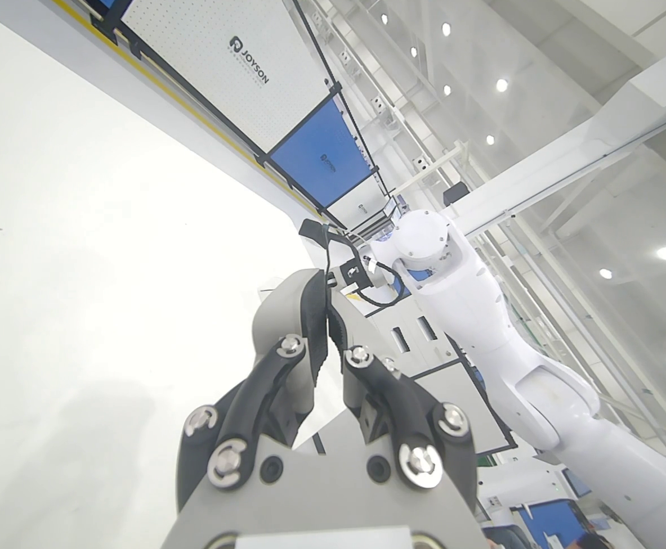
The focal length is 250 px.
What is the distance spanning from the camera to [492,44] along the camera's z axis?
322.1cm

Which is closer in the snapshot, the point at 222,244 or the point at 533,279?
the point at 222,244

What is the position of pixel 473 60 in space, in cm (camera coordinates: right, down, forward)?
(187.2, -288.5, 350.3)

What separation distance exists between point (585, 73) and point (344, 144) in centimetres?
257.7

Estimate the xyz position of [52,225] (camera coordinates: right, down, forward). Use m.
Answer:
(-0.256, -0.045, 0.218)

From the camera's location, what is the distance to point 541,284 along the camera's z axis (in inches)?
169.71

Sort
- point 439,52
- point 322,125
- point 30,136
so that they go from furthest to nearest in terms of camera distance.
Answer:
point 439,52 → point 322,125 → point 30,136

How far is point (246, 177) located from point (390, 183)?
313.7 cm

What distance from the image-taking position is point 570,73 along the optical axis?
9.067ft

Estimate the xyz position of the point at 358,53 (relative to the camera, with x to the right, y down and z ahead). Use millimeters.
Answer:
(427, -3863, 4457)

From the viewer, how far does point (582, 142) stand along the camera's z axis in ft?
8.19

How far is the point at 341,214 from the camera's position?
11.336ft

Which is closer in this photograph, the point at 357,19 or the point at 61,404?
the point at 61,404

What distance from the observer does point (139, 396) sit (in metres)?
0.21

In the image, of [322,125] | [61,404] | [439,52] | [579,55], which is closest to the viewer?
[61,404]

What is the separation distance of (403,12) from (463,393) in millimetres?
5260

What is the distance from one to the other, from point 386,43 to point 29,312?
5.92 metres

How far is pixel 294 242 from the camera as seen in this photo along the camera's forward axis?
714mm

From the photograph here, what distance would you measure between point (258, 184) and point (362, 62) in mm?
4005

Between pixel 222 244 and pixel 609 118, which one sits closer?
pixel 222 244

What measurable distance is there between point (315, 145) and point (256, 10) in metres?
0.96

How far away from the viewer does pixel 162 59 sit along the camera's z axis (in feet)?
4.53

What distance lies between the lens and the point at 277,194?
2.31 meters
